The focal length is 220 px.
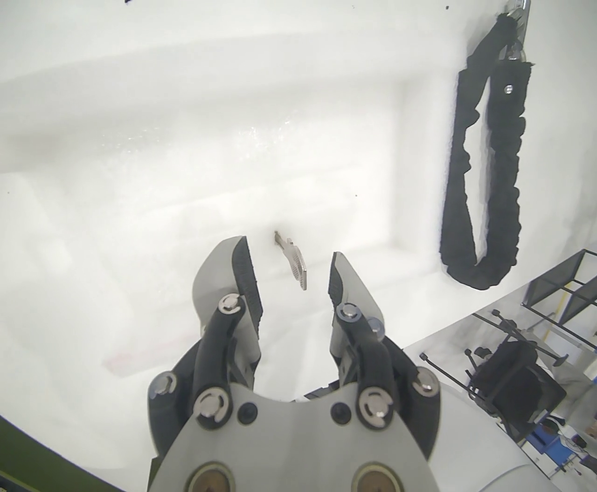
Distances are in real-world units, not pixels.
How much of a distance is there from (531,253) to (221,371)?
0.436 m

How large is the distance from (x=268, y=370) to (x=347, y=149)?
229 millimetres

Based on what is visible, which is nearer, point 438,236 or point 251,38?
point 251,38

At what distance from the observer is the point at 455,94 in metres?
0.167

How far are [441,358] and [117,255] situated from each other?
2309 millimetres

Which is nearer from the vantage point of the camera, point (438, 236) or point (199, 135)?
point (199, 135)

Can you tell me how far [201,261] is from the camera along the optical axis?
16.3 cm

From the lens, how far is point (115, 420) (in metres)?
0.209

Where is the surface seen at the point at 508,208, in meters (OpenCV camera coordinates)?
(0.227, -0.046, 0.220)

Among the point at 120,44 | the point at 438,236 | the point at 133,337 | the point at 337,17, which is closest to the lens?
the point at 120,44

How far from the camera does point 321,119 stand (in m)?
0.147

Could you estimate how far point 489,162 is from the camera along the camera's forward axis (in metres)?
0.215

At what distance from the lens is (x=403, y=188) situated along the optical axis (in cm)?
18.1

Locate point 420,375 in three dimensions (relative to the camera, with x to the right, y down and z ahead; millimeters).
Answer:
(40, 38, 67)

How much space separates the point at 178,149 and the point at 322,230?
0.372 feet

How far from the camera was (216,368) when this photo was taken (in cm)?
6.6

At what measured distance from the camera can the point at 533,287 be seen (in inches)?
72.02
